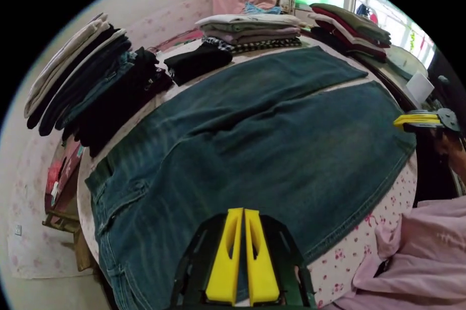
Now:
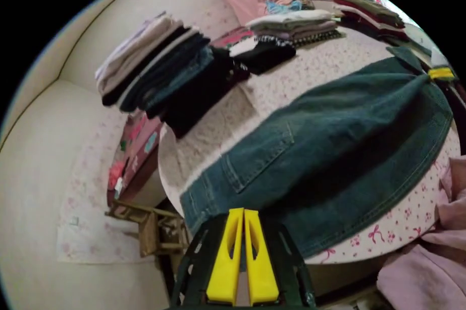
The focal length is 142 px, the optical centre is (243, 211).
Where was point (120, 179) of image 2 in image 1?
[56, 183]
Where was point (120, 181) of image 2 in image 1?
[56, 185]
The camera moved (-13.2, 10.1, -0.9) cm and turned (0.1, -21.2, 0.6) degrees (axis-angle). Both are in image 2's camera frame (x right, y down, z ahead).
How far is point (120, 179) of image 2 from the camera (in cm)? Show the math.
Same point in image 1: (56, 183)
Lens distortion: too large to triangulate
Depth ≈ 115.7 cm
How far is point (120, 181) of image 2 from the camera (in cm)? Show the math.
Same point in image 1: (56, 185)
Lens distortion: too large to triangulate
Depth ≈ 114.9 cm
